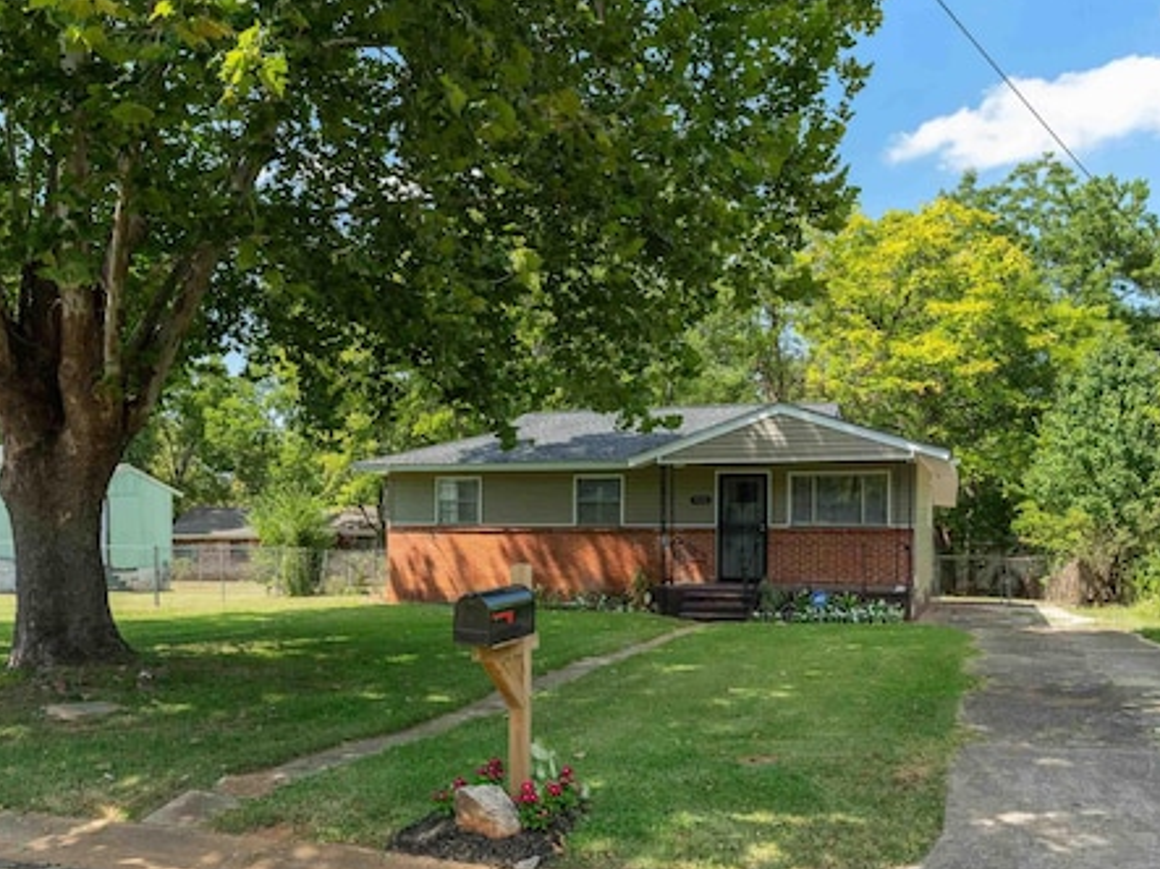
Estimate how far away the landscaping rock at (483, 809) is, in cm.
491.0
